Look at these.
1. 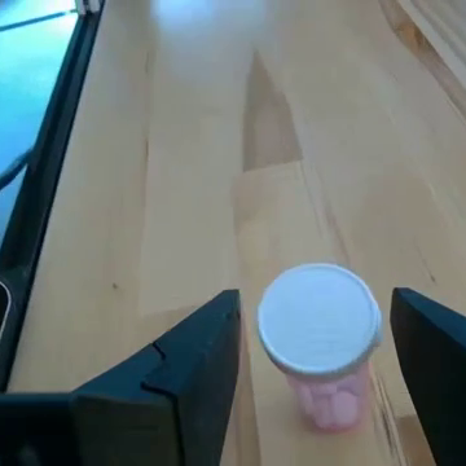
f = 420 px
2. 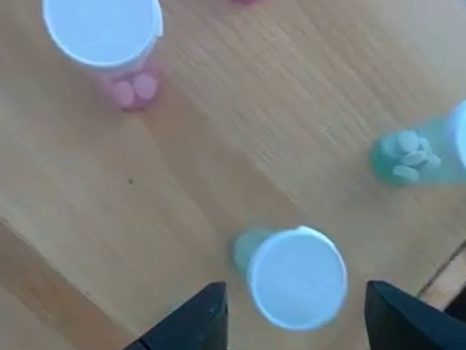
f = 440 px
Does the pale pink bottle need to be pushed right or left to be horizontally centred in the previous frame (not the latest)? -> left
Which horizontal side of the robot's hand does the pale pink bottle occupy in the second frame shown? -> left
